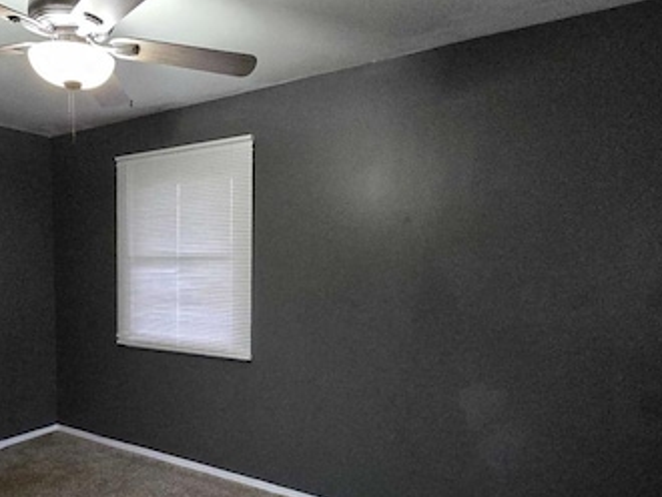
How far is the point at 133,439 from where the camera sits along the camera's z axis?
135 inches

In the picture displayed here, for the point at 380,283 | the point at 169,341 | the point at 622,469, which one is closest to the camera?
the point at 622,469

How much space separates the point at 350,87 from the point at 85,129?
2.15m

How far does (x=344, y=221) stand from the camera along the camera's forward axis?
112 inches

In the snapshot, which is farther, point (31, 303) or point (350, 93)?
point (31, 303)

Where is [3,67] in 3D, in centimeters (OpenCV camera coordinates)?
(-172, -94, 244)

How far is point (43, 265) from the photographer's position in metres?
3.74

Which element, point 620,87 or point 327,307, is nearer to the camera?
point 620,87

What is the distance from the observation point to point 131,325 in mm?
3463

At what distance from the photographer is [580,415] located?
235cm

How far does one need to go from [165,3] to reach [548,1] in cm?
153

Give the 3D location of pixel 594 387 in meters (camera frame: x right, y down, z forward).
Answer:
(1.07, 0.60, 2.33)

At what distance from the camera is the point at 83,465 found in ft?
10.2

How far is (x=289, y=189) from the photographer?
298cm

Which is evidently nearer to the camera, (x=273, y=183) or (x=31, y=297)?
(x=273, y=183)

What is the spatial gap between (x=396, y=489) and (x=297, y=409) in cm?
67

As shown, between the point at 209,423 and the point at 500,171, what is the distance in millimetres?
2251

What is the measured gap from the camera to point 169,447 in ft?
10.8

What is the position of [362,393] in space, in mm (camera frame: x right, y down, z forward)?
(138, 799, 2762)

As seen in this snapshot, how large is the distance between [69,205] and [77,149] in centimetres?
44

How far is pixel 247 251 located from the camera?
3053 mm

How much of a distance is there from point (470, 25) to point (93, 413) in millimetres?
3526

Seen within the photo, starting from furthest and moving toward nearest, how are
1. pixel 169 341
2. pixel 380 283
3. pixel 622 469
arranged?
pixel 169 341 → pixel 380 283 → pixel 622 469
